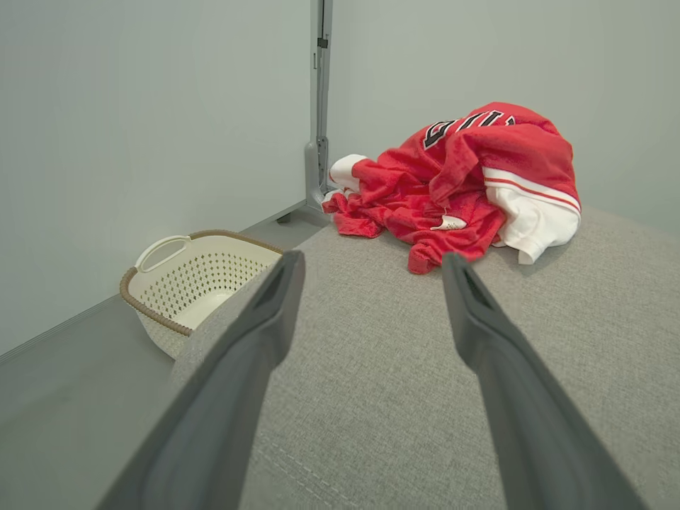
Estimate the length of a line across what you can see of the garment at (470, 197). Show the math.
Physical span ≈ 23.3 cm
Endpoints: (363, 235), (571, 162)
Span in the image = √((571 - 363)² + (235 - 162)²) = 220 px
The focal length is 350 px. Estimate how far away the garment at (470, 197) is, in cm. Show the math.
Depth = focal length × physical span / span in the image = 350 × 23.3 / 220 = 37.1 cm
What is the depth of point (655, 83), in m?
0.610
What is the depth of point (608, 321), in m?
0.277
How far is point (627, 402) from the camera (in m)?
0.221
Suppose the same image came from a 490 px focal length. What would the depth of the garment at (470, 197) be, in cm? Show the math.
Depth = focal length × physical span / span in the image = 490 × 23.3 / 220 = 51.9 cm
